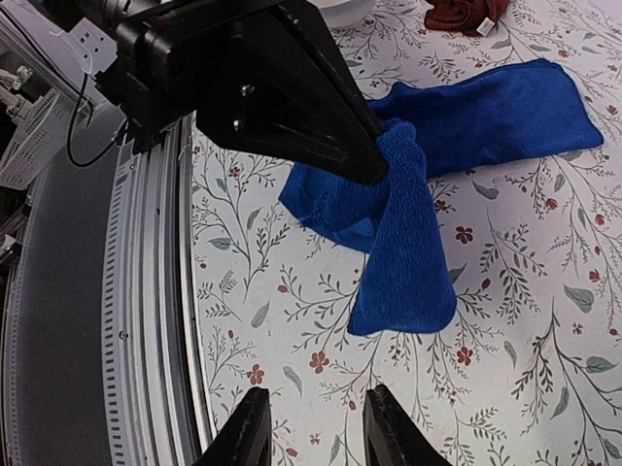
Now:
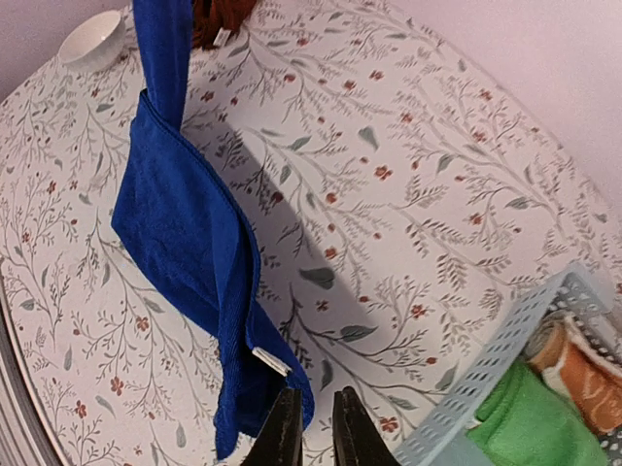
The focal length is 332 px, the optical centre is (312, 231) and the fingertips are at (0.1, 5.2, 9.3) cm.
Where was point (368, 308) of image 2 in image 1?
[615, 342]
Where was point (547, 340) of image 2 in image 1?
out of view
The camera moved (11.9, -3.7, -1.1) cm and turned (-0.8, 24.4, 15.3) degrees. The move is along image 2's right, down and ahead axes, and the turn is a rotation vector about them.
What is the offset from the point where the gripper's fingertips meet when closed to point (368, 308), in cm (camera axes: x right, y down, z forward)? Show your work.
Same point in image 1: (615, 342)
Lens distortion: too large to triangulate
Depth ≈ 28.8 cm
Right of the camera ≈ 5.0 cm
Down from the camera ≈ 6.9 cm
From the fingertips = (right, down, depth) − fingertips = (5.0, 6.9, 28.8) − (0.1, 5.2, 9.3) = (4.9, 1.7, 19.5) cm
Between the fingers? no
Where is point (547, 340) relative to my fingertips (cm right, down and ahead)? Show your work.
Same point in image 1: out of view, so can't triangulate
Depth ≈ 22.8 cm
Right of the camera ≈ 20.5 cm
Down from the camera ≈ 9.5 cm
From the fingertips = (right, down, depth) − fingertips = (20.5, 9.5, 22.8) − (0.1, 5.2, 9.3) = (20.4, 4.3, 13.5) cm
Between the fingers? no
